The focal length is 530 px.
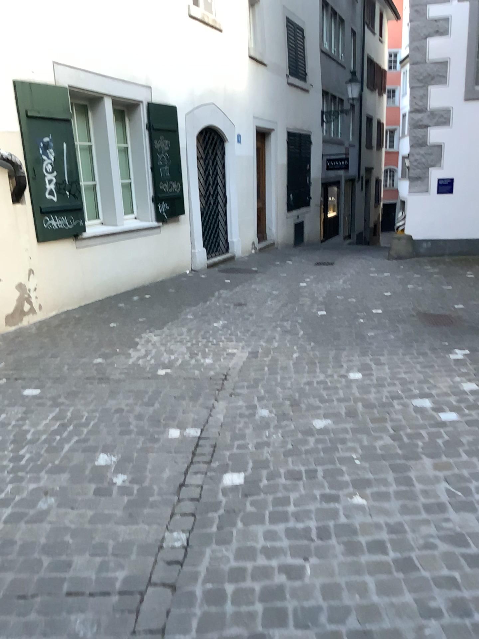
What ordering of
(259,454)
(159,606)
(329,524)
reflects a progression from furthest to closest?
(259,454) > (329,524) > (159,606)

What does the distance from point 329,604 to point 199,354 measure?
9.76 ft

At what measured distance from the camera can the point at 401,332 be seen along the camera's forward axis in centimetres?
478

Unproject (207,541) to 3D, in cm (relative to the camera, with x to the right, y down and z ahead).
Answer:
(-13, 92, 213)

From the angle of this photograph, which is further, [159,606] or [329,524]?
[329,524]

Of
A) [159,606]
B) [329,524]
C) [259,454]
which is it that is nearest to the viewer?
[159,606]

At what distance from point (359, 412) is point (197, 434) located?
980mm

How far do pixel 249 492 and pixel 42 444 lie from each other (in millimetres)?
1282

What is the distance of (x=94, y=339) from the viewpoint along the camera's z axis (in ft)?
16.4

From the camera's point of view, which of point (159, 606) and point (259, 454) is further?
point (259, 454)

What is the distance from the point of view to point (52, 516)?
2328 mm

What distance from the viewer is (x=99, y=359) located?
14.6 feet

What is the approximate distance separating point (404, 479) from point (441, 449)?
360 mm

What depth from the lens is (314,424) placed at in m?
3.08

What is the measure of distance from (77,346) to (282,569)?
131 inches

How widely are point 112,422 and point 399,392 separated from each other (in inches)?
72.2

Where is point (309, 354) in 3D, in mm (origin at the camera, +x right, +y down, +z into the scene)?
(584, 346, 4367)

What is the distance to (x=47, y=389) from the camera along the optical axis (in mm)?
3816

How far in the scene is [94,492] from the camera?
252cm

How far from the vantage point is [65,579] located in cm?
195

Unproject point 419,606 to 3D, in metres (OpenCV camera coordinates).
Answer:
(0.57, 0.94, 1.69)

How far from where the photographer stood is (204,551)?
2.07 metres
